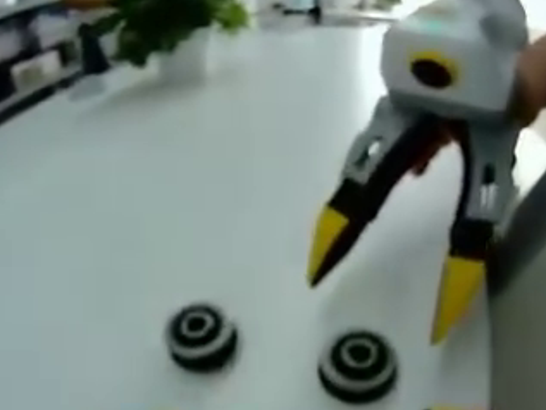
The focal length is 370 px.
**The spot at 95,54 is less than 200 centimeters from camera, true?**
Yes

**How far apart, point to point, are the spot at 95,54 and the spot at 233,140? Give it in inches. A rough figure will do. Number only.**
48

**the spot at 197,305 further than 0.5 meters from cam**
No

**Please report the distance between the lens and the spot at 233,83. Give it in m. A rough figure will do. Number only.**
0.76

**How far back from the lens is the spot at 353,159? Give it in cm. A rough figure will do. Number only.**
22

